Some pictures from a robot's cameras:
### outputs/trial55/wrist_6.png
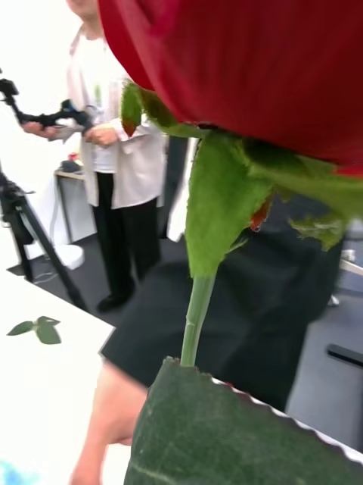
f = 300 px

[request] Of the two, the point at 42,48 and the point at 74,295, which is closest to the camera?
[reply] The point at 74,295.
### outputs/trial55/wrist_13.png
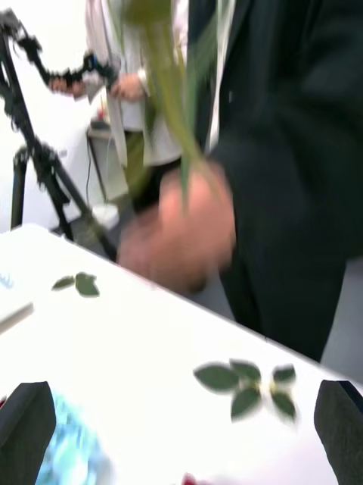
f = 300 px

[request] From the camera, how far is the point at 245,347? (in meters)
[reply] 0.51 meters.
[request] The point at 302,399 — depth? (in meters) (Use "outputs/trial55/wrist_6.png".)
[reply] 1.25 meters.
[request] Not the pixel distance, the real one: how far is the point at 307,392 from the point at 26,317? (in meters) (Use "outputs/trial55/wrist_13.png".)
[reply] 0.55 meters.
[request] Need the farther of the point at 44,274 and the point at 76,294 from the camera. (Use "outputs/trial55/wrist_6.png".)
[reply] The point at 44,274.
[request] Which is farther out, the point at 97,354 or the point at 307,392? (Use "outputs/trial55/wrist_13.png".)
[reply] The point at 97,354.
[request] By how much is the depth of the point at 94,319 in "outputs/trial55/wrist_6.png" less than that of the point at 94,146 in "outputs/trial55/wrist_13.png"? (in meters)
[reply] 1.78 meters.
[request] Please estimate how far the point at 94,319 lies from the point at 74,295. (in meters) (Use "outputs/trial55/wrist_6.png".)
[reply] 0.60 meters.
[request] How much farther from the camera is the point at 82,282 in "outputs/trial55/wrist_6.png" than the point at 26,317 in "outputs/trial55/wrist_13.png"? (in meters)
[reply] 1.50 meters.
